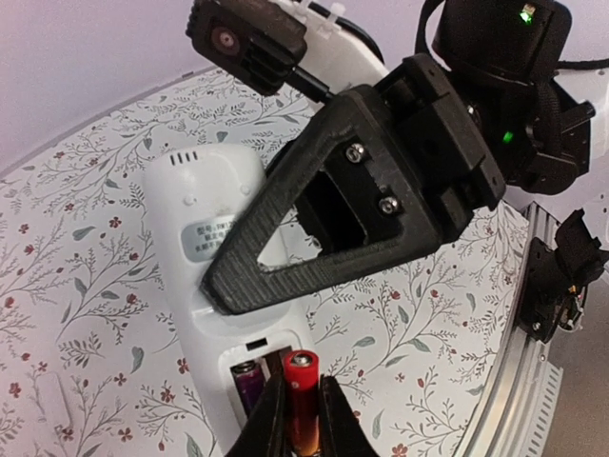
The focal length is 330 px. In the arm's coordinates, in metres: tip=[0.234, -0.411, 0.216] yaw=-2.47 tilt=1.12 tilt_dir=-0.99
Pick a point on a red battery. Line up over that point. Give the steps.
Red battery: at (301, 364)
Going straight down, the gripper lands at: (302, 392)
Offset right in the picture ~ -0.003 m
Offset up in the picture ~ 0.005 m
Picture right, in the arm's axes = (cos(yaw), sin(yaw)) = (cos(-2.47), sin(-2.47)) = (-0.783, -0.622)
Picture up, in the arm's axes = (-sin(yaw), cos(yaw)) = (0.622, -0.783)
Move = offset right * picture right + offset up * picture up = -0.003 * (-0.783, -0.622) + 0.005 * (0.622, -0.783) = (0.005, -0.002) m
New position = tip + move = (0.234, -0.411) + (0.005, -0.002) = (0.239, -0.413) m
Length of the move = sqrt(0.005**2 + (-0.002)**2) = 0.005 m
Lined up before the move (within 0.02 m)? 0.005 < 0.02, so yes
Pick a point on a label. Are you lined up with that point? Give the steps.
Label: at (204, 237)
Going straight down, the gripper lands at: (302, 392)
Offset right in the picture ~ -0.034 m
Offset up in the picture ~ 0.039 m
Picture right, in the arm's axes = (cos(yaw), sin(yaw)) = (cos(-2.47), sin(-2.47)) = (-0.783, -0.622)
Picture up, in the arm's axes = (-sin(yaw), cos(yaw)) = (0.622, -0.783)
Move = offset right * picture right + offset up * picture up = -0.034 * (-0.783, -0.622) + 0.039 * (0.622, -0.783) = (0.051, -0.009) m
New position = tip + move = (0.234, -0.411) + (0.051, -0.009) = (0.285, -0.420) m
Length of the move = sqrt(0.051**2 + (-0.009)**2) = 0.052 m
Lined up (within 0.02 m)? 0.052 >= 0.02, so no
